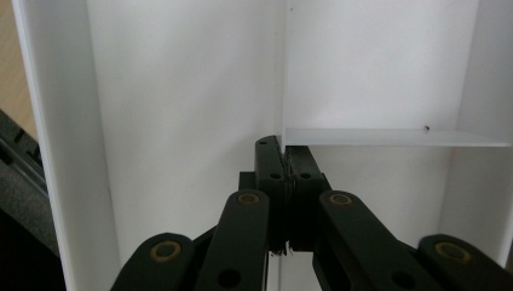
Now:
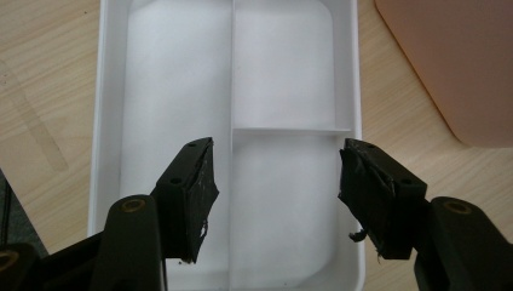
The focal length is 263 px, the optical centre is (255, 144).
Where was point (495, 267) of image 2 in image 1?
on the gripper
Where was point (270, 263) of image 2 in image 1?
hidden
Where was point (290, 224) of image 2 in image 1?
hidden
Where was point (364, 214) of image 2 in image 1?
on the gripper
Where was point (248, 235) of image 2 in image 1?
hidden
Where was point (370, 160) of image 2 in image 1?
on the gripper
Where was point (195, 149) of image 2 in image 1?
on the gripper
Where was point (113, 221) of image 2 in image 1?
on the gripper
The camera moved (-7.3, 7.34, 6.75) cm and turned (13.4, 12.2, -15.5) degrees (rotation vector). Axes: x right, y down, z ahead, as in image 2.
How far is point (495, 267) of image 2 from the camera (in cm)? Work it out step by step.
Match in image 1: it moves with the camera, so can't triangulate
Depth ≈ 5.0 cm
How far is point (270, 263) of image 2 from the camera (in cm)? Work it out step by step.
Match in image 1: hidden, so can't triangulate
Depth ≈ 17.8 cm
